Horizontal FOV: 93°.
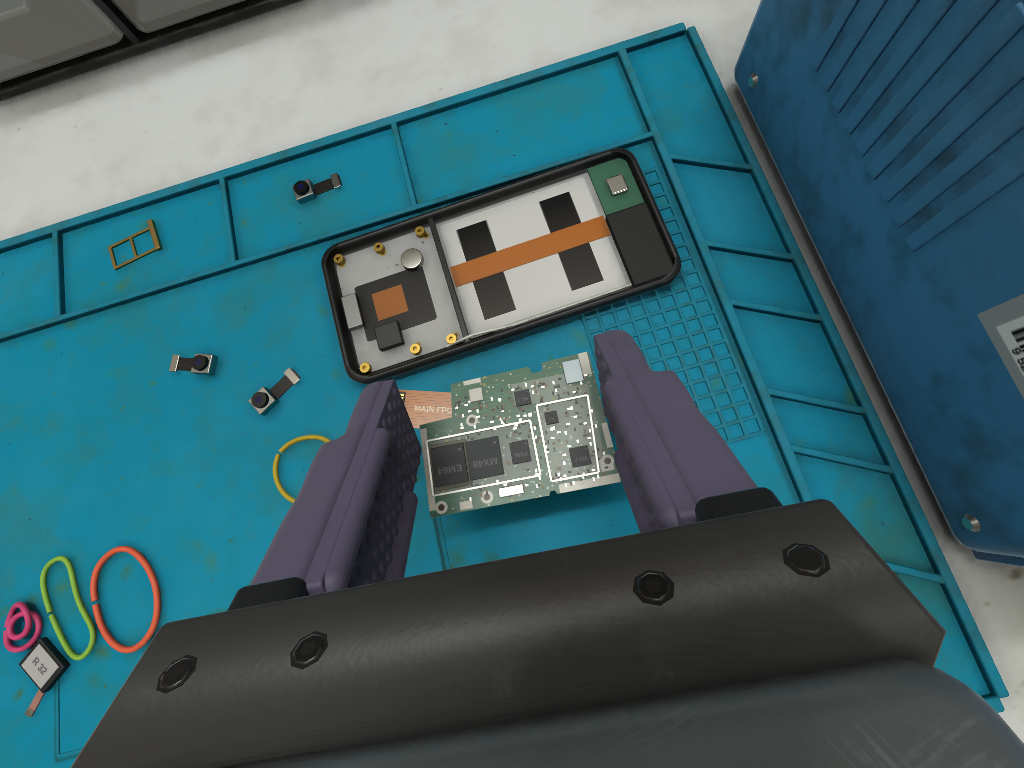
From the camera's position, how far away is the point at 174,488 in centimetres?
21.0

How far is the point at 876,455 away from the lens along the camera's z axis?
182mm

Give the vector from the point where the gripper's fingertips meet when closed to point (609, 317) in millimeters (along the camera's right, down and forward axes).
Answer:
(44, -32, 52)

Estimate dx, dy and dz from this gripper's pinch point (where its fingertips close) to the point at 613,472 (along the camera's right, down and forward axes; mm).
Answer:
(35, 24, -2)

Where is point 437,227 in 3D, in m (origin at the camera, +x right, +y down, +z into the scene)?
(-0.034, -0.071, 0.221)

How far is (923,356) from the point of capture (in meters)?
0.159

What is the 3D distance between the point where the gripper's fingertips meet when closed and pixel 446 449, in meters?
0.026

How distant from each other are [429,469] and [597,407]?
58mm

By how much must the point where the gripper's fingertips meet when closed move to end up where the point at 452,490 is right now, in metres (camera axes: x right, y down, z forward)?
(-0.016, 0.031, 0.003)

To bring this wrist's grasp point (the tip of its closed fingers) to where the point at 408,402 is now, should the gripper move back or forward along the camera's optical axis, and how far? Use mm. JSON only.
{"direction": "forward", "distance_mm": 53}

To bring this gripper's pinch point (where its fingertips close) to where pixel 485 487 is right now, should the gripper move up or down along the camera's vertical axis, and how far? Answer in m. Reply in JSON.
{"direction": "down", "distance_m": 0.030}

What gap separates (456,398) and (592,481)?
0.052m

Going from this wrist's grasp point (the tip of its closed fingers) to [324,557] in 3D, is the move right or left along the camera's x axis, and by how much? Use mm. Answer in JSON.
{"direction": "left", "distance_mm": 31}

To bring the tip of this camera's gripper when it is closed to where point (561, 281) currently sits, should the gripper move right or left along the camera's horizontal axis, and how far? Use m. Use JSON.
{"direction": "right", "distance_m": 0.024}

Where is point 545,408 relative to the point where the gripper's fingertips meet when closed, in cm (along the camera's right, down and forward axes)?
(1.4, 0.5, 0.6)

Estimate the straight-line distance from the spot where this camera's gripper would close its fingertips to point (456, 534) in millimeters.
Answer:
71

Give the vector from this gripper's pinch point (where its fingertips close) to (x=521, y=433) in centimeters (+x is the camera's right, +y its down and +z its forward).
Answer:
(0.6, 1.3, 0.5)

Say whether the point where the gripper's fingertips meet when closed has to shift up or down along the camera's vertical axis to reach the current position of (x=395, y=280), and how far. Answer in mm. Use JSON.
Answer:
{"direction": "up", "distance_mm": 50}

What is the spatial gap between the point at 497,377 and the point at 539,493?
41mm

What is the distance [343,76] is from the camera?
10.01 inches
